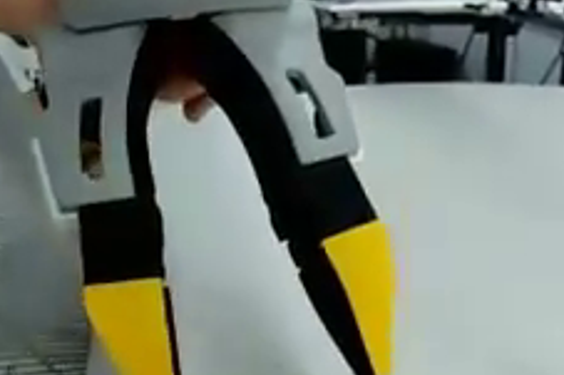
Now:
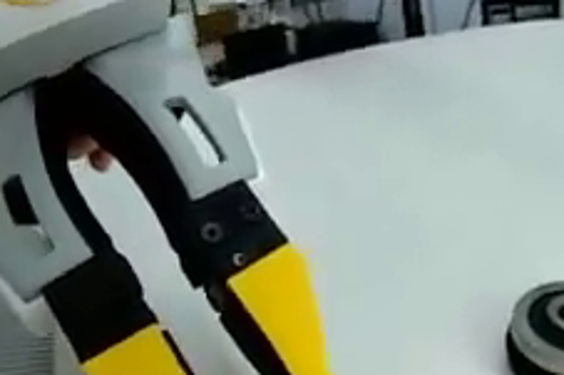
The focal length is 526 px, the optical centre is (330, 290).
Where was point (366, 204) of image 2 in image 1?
[419, 251]
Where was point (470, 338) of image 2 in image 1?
out of view
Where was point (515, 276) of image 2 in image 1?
[545, 358]
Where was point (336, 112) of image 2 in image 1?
[406, 146]
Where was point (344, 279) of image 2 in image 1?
hidden
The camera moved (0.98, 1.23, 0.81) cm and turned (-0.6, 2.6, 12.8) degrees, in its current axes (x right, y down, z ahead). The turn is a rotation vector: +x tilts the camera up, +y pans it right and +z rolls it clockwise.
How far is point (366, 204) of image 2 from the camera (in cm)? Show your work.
Match in image 1: (419, 251)
Lens distortion: small
With the camera's turn undone = (419, 251) rotated by (0.6, -2.6, -12.8) degrees = (384, 230)
Disparity in y = 230 - 204 = 26 px
Pixels from centre = 230 - 290 = -60 px
Depth = (focal length * move down - pixels from centre * move ahead) / disparity = (526 * 1.23 - (-60) * 0.81) / 26 = (646.98 - (-48.6)) / 26 = 695.58 / 26 = 26.8 cm
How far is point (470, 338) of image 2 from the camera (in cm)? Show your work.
Match in image 1: out of view, so can't triangulate
Depth ~ 17.8 cm
